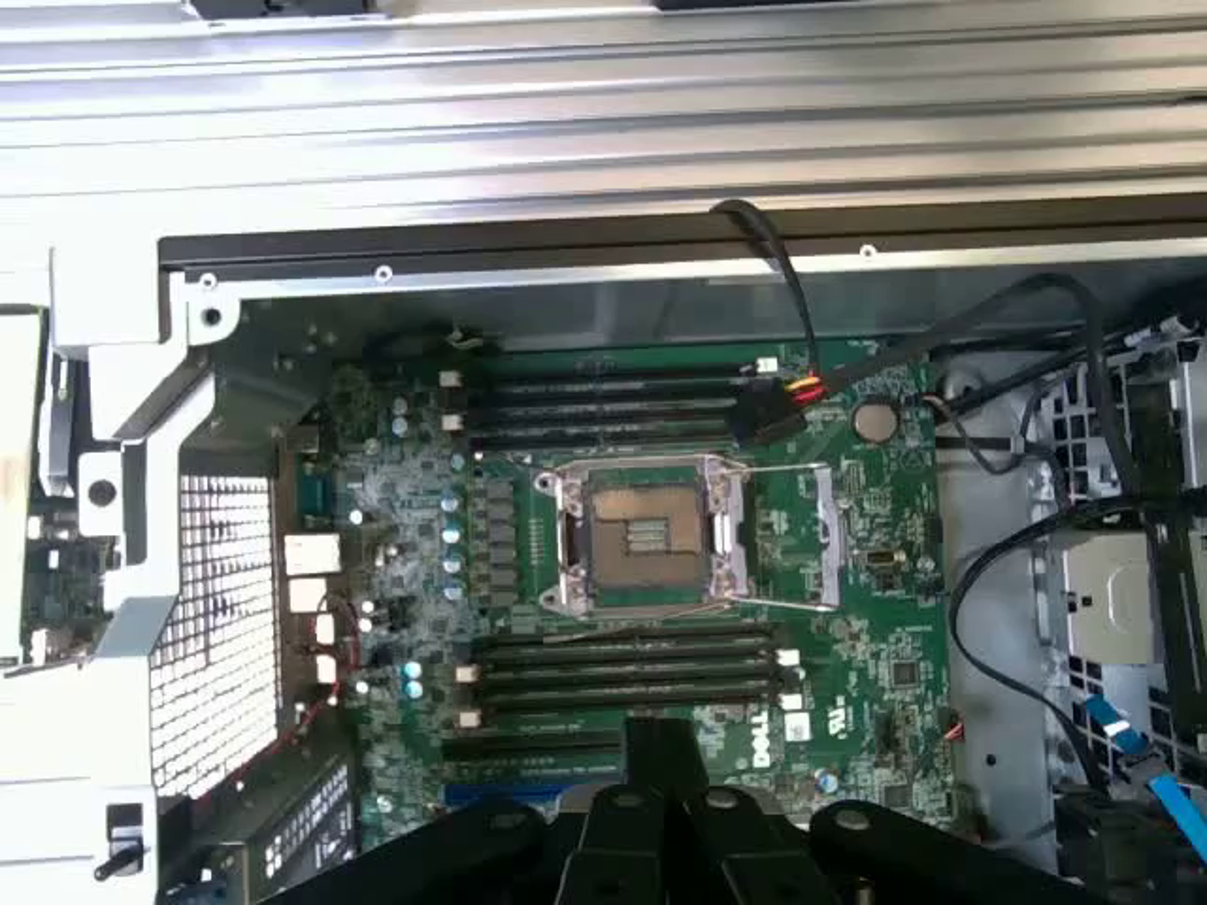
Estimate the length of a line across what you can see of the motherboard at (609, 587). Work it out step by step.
Physical span ≈ 28.6 cm
Edges: (350, 598), (940, 573)
Span in pixels = sqrt((940 - 350)^2 + (598 - 573)^2) = 591 px
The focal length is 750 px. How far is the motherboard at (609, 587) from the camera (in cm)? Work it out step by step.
Distance = focal length * physical span / span in pixels = 750 * 28.6 / 591 = 36.3 cm
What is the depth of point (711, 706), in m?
0.36
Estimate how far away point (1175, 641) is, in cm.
28.4
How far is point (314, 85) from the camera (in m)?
0.38
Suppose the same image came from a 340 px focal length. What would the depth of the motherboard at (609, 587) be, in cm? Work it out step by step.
Distance = focal length * physical span / span in pixels = 340 * 28.6 / 591 = 16.5 cm
